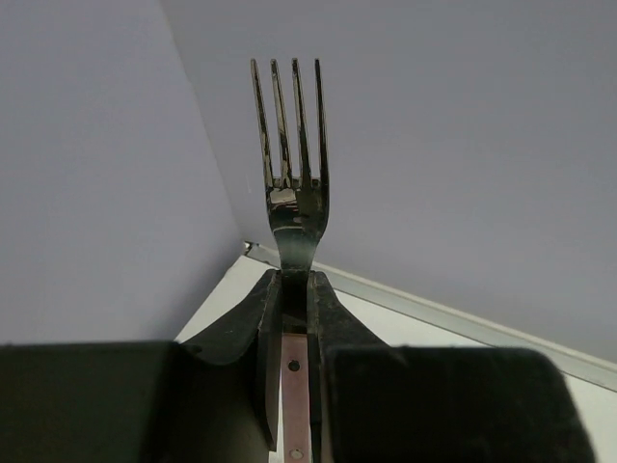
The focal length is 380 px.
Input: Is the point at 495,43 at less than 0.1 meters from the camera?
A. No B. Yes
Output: A
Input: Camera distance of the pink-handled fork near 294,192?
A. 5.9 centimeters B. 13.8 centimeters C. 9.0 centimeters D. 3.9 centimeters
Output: B
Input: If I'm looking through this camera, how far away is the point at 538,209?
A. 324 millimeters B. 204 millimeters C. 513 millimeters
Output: A
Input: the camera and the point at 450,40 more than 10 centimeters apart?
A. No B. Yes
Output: B
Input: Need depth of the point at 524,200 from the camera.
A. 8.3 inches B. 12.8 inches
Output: B
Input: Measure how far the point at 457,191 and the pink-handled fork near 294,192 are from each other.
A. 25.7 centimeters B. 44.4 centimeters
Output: A
